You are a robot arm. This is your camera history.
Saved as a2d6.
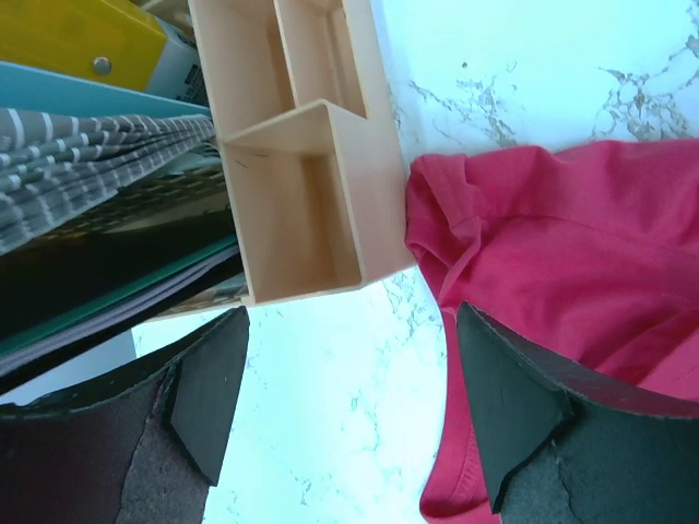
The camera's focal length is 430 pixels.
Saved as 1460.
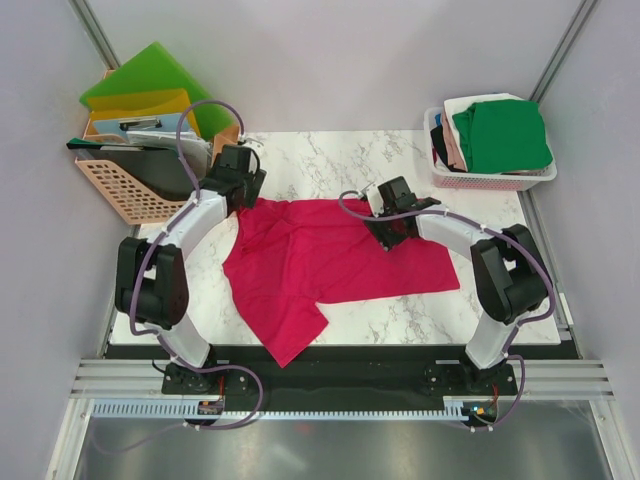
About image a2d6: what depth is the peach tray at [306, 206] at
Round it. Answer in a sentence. The depth is 27 cm.
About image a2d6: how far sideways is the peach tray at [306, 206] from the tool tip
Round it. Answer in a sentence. My estimate is 3 cm left.
